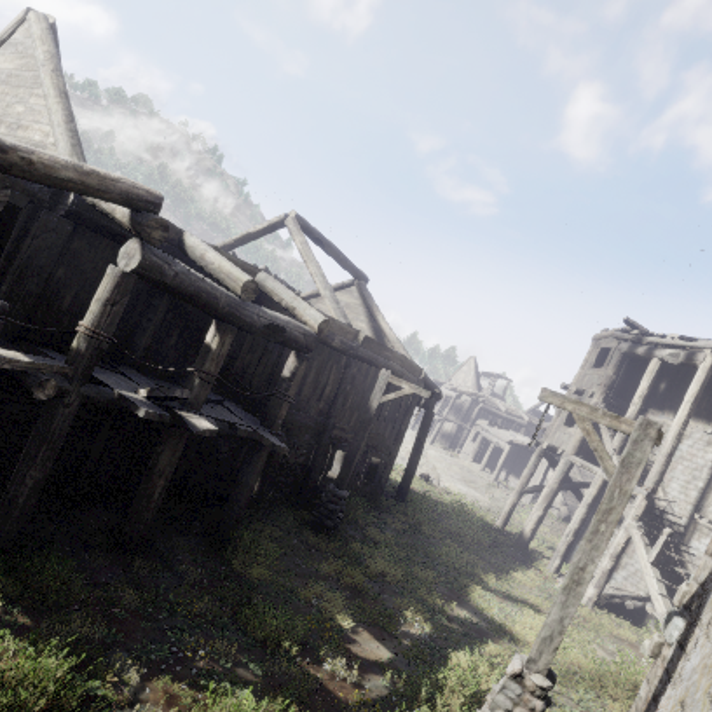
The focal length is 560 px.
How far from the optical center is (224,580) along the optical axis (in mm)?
9987

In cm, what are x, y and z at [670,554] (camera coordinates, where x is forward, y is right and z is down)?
(1800, 1020, 649)

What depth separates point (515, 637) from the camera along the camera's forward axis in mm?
12976

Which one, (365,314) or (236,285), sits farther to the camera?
(365,314)

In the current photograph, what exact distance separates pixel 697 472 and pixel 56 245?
69.4 ft

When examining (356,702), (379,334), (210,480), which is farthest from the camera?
(379,334)

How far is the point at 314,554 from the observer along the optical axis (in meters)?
13.3

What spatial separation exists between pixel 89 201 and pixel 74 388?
3.34 m

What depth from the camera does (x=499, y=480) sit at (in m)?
38.9

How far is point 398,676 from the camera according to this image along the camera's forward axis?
9.01 m

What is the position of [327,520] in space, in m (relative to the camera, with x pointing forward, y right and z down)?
(15.02, -0.81, 4.56)

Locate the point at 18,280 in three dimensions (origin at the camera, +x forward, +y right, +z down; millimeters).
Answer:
(9202, -5596, -1225)

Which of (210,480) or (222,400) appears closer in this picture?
(222,400)

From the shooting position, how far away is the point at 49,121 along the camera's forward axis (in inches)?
420

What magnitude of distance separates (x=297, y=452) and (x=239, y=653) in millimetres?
8390

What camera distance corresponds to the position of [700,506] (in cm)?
1914

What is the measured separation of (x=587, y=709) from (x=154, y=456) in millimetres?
9531

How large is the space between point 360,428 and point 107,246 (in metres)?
7.97

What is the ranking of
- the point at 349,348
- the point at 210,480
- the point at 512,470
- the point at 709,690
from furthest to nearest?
the point at 512,470, the point at 349,348, the point at 210,480, the point at 709,690

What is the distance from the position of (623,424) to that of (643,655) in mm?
12901

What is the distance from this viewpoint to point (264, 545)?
1209cm

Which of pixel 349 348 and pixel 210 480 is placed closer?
pixel 210 480

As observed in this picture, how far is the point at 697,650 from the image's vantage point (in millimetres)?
6763
